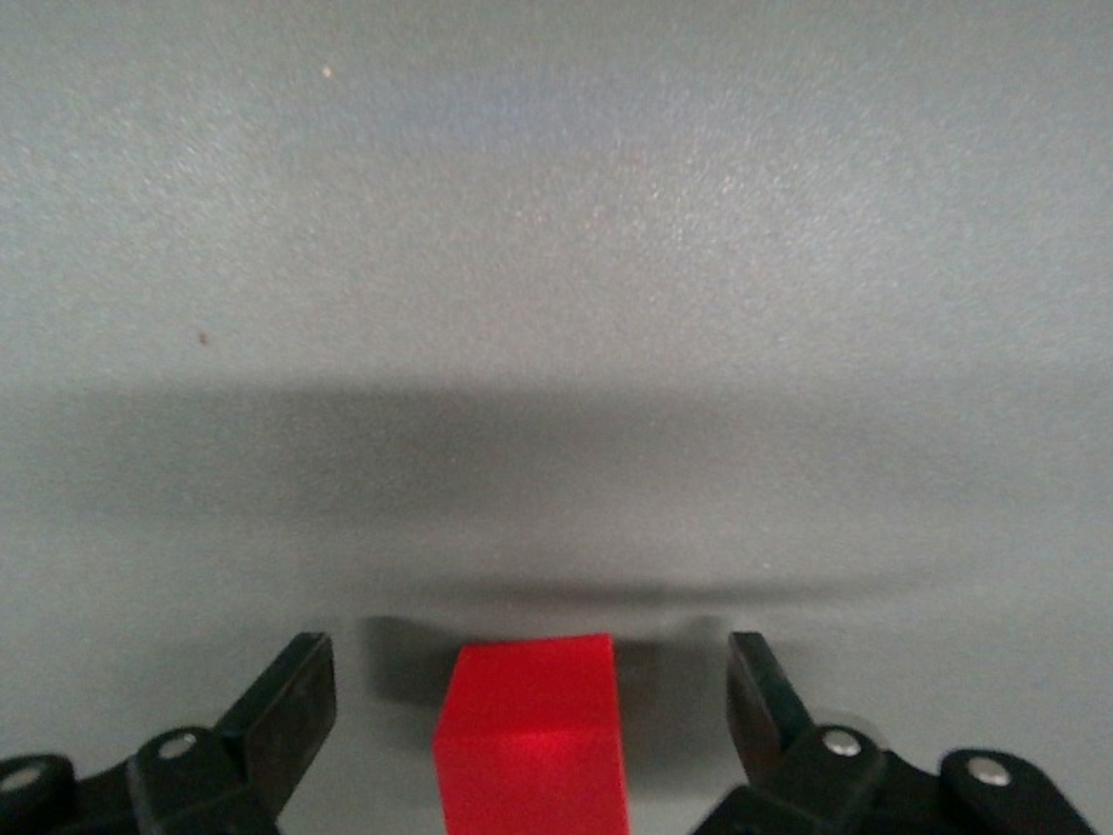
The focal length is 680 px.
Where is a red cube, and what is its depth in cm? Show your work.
Location: (527, 740)
Edges: (433, 749), (619, 734)
Apparent span = √((619 − 433)² + (749 − 734)²) = 187 px
True span ≈ 3.4 cm
Distance = focal length × true span ÷ apparent span = 680 × 3.4 ÷ 187 = 12.4 cm
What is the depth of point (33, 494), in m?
0.150
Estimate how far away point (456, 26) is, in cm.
13.3
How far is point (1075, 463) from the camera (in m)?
0.148
